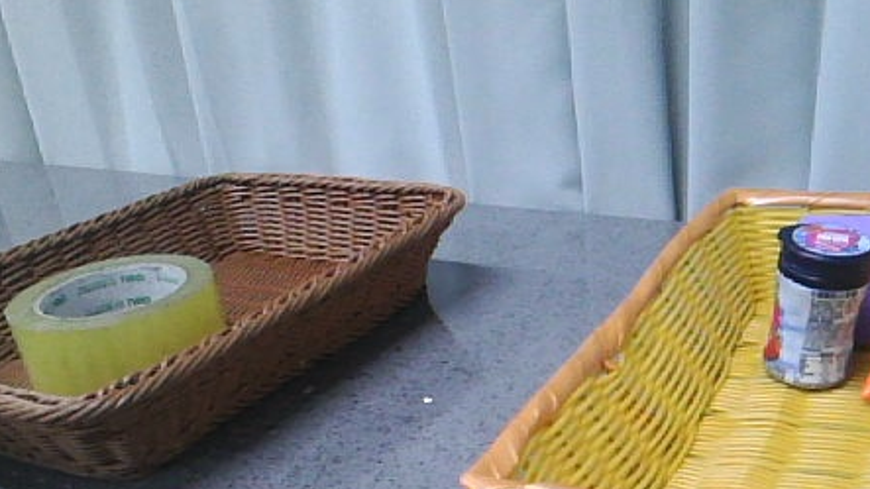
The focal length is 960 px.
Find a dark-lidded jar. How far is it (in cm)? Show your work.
Location: (823, 260)
Endpoints: (809, 388), (829, 226)
Span in the image = sqrt((829 - 809)^2 + (388 - 226)^2) = 163 px
Physical span: about 8.5 cm
Depth = focal length * physical span / span in the image = 960 * 8.5 / 163 = 50.1 cm
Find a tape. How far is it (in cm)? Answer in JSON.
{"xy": [91, 325], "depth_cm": 50.6}
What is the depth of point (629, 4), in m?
0.743
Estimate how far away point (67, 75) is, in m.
1.032
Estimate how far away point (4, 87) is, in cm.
108.0
